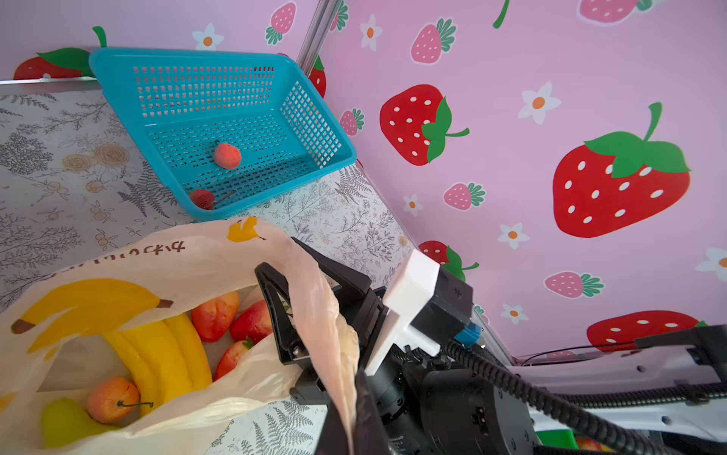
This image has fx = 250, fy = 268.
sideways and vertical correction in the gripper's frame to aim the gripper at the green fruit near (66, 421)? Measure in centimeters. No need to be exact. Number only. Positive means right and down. -28, 17
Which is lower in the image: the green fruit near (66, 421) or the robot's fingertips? the green fruit near (66, 421)
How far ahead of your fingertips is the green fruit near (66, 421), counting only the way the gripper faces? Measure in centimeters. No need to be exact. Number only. 9
